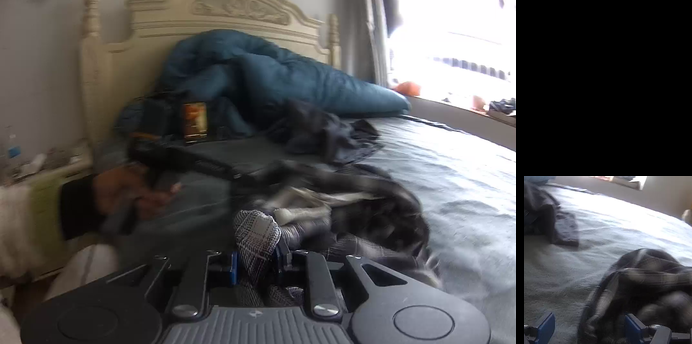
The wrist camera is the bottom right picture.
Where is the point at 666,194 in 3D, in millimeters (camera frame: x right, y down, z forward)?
(743, -822, 2232)

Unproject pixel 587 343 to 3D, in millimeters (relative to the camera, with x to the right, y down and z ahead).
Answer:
(-18, 76, 164)

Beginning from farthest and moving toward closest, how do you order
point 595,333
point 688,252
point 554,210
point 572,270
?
point 688,252 → point 554,210 → point 572,270 → point 595,333

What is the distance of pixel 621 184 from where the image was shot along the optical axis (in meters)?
2.196

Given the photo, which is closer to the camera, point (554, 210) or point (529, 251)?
point (529, 251)

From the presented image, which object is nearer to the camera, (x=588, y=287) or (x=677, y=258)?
(x=588, y=287)

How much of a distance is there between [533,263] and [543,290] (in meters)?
0.079

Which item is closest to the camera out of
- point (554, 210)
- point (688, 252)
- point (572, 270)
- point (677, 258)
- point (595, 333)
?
point (595, 333)

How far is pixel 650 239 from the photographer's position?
2.180 feet

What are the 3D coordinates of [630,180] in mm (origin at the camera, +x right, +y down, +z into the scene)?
(308, -1026, 2329)

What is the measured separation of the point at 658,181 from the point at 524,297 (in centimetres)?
229.4

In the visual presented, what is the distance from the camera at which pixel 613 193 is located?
2196 millimetres

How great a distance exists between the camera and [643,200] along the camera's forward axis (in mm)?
2253

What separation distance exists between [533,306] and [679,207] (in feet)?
7.968

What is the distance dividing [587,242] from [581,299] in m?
0.235

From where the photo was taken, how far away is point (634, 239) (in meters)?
0.620

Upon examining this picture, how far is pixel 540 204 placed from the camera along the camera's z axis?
0.430 meters

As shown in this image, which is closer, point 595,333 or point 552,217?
point 595,333

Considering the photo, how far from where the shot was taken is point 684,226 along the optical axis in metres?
1.360

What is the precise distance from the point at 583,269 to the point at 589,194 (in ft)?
3.561

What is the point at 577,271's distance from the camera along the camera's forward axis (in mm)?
340

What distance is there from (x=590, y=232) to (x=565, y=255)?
191 mm

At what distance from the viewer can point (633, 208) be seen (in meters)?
1.235
